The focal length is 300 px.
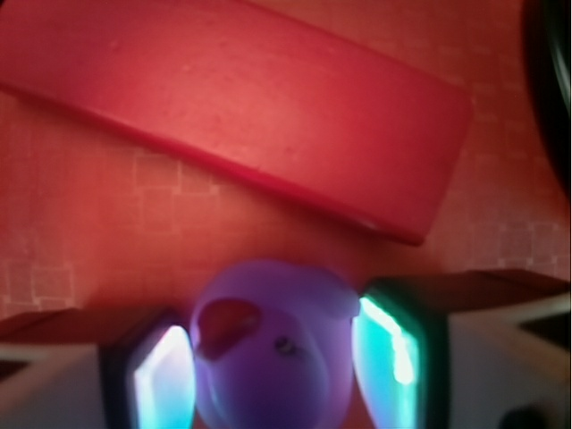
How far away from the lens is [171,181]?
0.210 ft

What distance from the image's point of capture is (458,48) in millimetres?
65

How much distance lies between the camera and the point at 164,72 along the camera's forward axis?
4.9cm

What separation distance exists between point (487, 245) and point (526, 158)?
0.023 m

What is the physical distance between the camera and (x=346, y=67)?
0.160 ft

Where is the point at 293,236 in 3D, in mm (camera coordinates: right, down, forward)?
(5, 4, 64)

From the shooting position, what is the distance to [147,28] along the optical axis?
0.158 ft

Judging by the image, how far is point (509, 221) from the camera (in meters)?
0.066

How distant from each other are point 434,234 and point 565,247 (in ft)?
0.121

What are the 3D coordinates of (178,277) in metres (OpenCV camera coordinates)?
(-0.020, 0.013, 0.064)

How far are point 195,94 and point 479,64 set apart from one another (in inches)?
2.60

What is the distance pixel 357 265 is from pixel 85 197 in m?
0.062

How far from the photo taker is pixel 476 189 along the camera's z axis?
0.214 feet

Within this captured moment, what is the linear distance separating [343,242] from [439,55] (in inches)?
1.92

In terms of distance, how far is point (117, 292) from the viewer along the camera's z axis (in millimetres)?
64

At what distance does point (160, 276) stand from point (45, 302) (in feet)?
0.093

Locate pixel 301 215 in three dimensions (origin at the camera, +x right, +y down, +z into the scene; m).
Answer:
(0.007, -0.001, 0.064)

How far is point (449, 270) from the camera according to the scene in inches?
2.58
